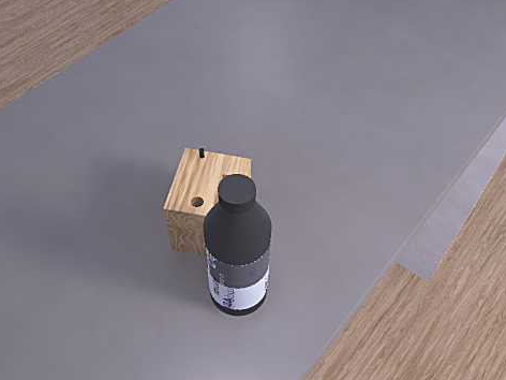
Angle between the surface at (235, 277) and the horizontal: 90 deg
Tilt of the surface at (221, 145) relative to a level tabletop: 0 deg
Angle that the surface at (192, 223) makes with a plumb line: 0 deg
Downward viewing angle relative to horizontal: 52 deg
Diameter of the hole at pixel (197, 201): 1.3 cm
